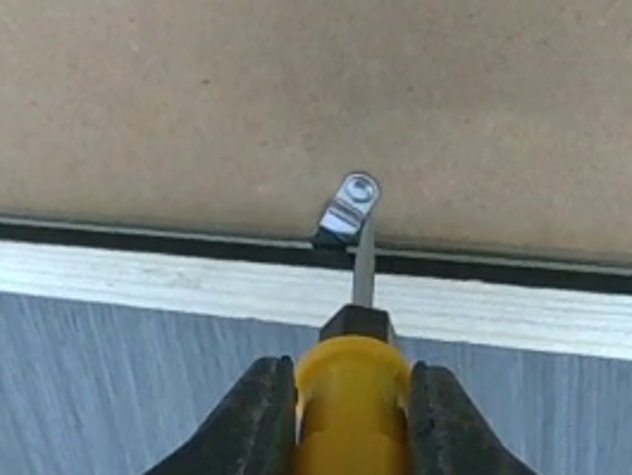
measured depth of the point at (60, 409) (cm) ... 29.4
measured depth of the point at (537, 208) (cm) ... 20.6
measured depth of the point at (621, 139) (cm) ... 19.2
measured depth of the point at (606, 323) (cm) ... 20.8
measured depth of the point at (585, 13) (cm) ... 18.1
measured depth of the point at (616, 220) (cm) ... 20.2
